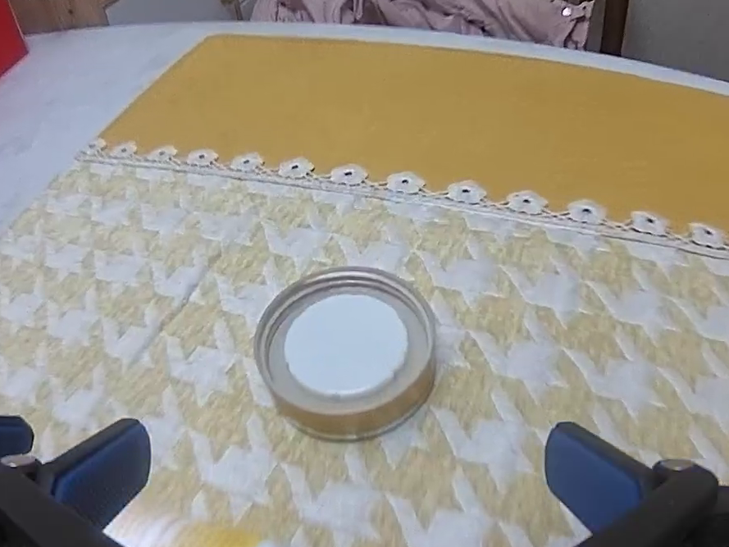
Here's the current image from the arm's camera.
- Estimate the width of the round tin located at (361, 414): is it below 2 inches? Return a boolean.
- false
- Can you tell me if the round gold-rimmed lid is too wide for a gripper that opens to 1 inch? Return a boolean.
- true
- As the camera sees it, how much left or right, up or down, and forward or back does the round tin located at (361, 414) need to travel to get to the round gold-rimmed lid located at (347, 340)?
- 0.2 inches to the left; 1.1 inches up; 0.9 inches forward
